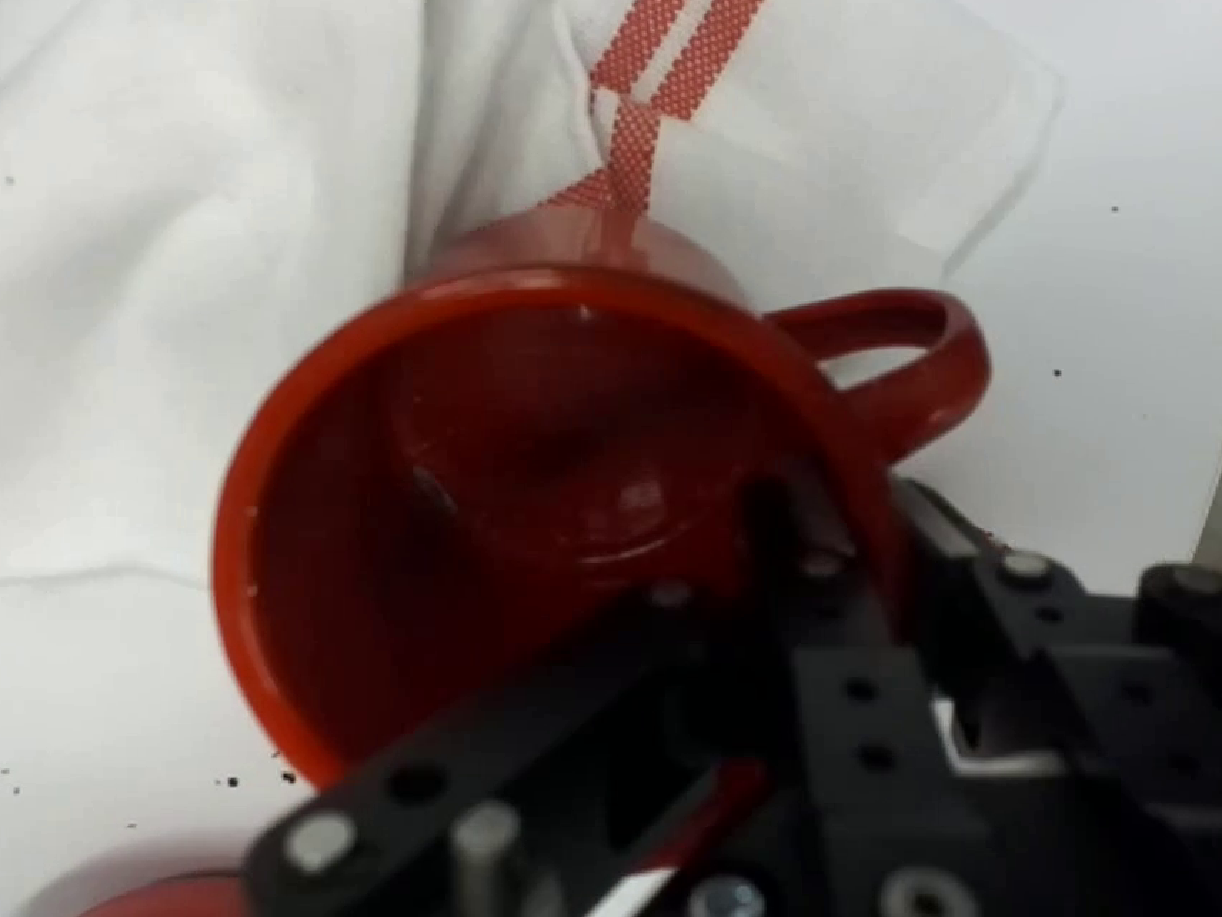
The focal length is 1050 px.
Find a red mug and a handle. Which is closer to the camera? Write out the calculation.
Red mug: pixel (504, 450), depth ≈ 21.3 cm
Handle: pixel (910, 400), depth ≈ 15.7 cm
Compare the depths: 15.7 < 21.3
Closer to the camera: handle
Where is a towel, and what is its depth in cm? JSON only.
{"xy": [359, 69], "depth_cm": 19.2}
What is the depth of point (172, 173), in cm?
20.9
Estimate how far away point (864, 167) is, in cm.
23.2
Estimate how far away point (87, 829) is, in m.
0.344
